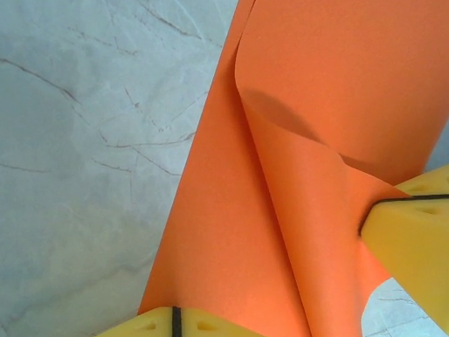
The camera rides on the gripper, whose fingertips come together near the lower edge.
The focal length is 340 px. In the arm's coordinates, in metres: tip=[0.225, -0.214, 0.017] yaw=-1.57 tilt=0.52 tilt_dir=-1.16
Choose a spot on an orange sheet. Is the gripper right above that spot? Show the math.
Orange sheet: pixel (334, 93)
Where the gripper would land: (173, 322)
Offset right in the image ≈ 0.052 m
Offset up in the image ≈ 0.061 m
Image right, in the arm's axes = (cos(yaw), sin(yaw)) = (cos(-1.57), sin(-1.57)) = (0.001, -1.000)
Image up, in the arm's axes = (-sin(yaw), cos(yaw)) = (1.000, 0.001)
Move = offset right × image right + offset up × image up = 0.052 × (0.001, -1.000) + 0.061 × (1.000, 0.001) = (0.061, -0.052) m
Goal = tip + move = (0.225, -0.214) + (0.061, -0.052) = (0.286, -0.266) m
Length of the move = √(0.061² + (-0.052)²) = 0.080 m
Lined up (within 0.02 m)? 0.080 ≥ 0.02, so no
